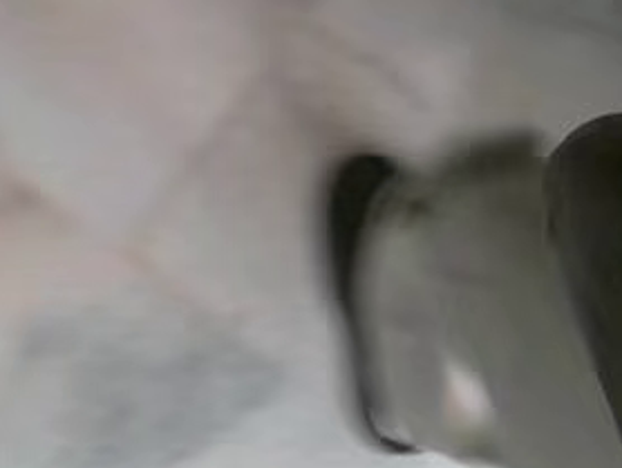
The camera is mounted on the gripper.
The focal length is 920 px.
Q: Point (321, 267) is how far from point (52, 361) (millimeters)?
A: approx. 186 mm
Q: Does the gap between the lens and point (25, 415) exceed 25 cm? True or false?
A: true
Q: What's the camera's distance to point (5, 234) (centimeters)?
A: approx. 58.4 cm
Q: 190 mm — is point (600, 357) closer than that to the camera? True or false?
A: true
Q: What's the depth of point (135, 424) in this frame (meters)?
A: approx. 0.610 m
